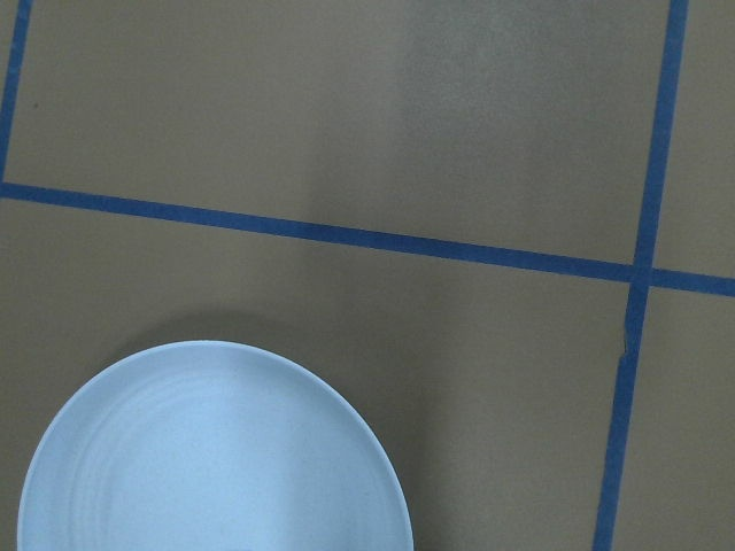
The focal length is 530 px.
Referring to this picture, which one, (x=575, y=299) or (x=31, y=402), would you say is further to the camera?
(x=31, y=402)

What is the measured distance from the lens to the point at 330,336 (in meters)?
0.311

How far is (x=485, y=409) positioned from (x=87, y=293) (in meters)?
0.250

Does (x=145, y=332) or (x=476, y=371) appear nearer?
(x=476, y=371)

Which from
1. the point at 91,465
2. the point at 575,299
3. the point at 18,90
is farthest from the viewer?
the point at 18,90

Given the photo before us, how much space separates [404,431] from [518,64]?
0.217m

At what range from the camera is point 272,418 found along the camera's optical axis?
306 mm

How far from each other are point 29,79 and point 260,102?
0.497 ft

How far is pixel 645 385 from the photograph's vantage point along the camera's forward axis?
28.8cm

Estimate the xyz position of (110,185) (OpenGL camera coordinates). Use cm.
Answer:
(-15.8, 5.4, -32.6)

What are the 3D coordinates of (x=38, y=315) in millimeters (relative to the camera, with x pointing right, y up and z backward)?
(-207, -26, -333)

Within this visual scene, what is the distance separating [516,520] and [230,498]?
0.541 ft

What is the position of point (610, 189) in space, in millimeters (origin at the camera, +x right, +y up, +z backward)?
(132, 46, -290)

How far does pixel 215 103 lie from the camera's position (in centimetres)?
31.7

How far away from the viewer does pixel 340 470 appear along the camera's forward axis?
299 mm

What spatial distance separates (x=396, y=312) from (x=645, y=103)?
0.582 feet

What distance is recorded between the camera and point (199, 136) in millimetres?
318

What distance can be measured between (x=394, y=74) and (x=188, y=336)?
19.8cm

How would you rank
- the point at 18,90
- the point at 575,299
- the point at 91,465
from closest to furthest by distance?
the point at 575,299
the point at 91,465
the point at 18,90

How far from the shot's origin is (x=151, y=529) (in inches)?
12.46

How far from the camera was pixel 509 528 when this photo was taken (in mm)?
297

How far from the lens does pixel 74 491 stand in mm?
312

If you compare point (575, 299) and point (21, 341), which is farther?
point (21, 341)
